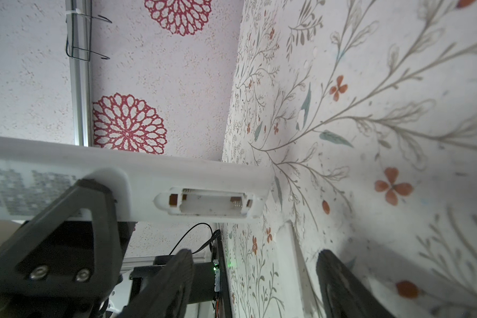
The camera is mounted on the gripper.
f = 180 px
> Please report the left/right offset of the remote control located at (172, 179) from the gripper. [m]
Probably 0.053 metres to the left.
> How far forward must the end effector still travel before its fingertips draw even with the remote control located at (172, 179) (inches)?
Approximately 1.5 inches.
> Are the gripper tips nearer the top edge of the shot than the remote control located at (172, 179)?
No.
